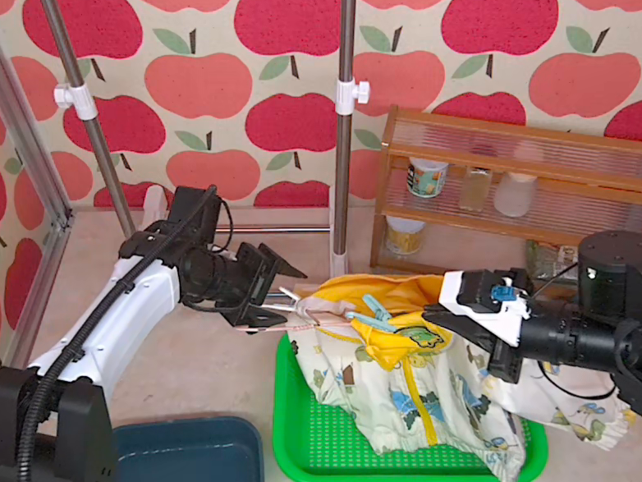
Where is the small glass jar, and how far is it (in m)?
(476, 178), 0.970 m
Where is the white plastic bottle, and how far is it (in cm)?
(515, 192), 100.8 cm
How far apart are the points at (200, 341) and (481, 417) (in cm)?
50.9
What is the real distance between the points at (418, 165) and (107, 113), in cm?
56.6
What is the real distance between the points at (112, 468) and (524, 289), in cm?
41.2
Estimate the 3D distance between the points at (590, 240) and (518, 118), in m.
0.669
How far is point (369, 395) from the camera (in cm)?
88.4
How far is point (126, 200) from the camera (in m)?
0.988
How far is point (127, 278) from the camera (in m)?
0.587
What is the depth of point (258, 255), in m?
0.776
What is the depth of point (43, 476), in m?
0.486
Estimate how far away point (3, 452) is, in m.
0.479
